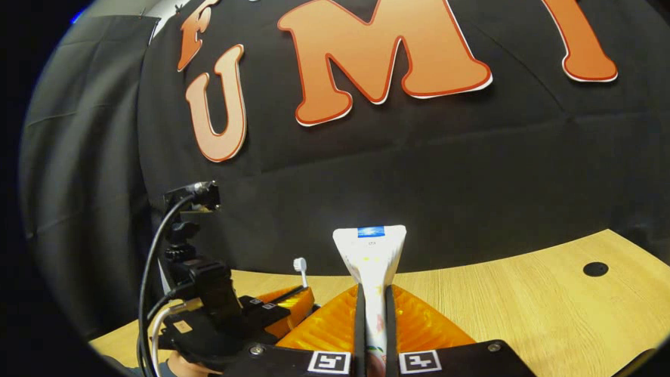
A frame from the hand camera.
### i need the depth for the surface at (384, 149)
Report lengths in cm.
approximately 39.9 cm

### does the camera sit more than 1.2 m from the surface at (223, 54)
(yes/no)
no

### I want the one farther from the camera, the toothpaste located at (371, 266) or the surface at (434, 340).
the toothpaste located at (371, 266)

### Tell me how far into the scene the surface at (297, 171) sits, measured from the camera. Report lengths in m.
approximately 0.488 m

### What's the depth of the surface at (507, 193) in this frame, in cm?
approximately 33.3 cm

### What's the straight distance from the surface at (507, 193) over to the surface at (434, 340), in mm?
approximately 365 mm

